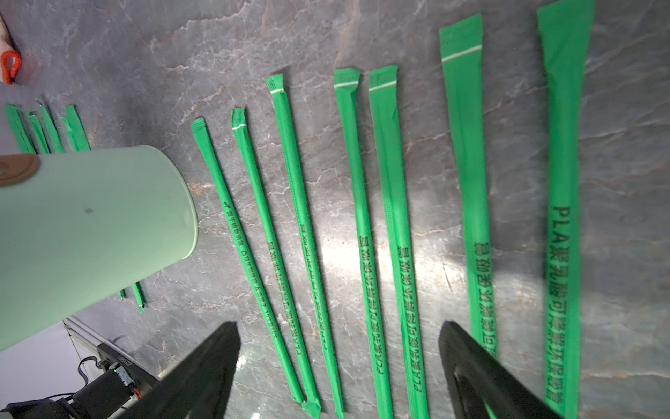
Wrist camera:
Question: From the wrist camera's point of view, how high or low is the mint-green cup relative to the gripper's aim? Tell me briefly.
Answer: Estimate: 1.1 centimeters up.

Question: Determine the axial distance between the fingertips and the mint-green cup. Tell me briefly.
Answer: Looks like 6.5 centimeters.

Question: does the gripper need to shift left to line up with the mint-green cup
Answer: Yes.

